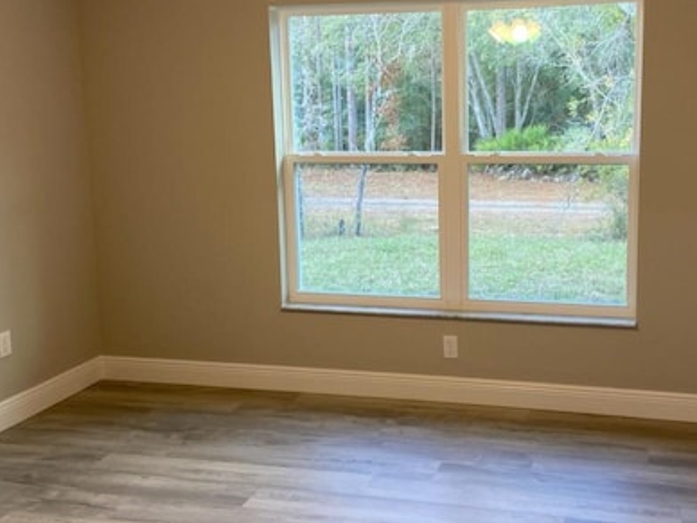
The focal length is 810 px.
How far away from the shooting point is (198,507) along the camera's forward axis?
3.03 metres

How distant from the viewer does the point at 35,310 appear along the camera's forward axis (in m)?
4.03

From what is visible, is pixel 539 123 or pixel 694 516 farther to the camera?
pixel 539 123

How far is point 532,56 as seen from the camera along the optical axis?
3.57 meters

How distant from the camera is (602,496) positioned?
9.50ft

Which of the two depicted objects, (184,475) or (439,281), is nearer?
(184,475)

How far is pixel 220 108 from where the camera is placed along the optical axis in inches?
158

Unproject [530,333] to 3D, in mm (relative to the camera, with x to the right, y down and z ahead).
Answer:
(852, 336, 3727)

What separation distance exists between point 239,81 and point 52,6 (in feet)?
3.14

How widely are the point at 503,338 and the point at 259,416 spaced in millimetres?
1197

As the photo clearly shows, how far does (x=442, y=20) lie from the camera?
3673mm

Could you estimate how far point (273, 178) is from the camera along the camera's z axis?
13.1ft

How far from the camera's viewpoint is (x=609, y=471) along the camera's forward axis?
121 inches

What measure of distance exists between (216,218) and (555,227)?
1679 millimetres

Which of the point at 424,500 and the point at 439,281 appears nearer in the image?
the point at 424,500

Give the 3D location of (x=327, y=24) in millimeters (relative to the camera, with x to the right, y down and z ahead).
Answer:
(-96, -1139, 3894)

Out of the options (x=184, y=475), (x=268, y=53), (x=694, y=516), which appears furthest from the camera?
(x=268, y=53)

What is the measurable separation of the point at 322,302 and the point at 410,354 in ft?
1.74

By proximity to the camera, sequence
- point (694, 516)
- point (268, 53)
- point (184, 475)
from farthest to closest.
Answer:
1. point (268, 53)
2. point (184, 475)
3. point (694, 516)

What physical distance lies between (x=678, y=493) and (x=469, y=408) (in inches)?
44.4

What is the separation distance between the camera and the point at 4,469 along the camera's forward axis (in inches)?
135

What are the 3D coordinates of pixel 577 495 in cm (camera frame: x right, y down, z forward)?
(84, 86, 292)

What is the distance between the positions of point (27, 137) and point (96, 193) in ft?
1.69
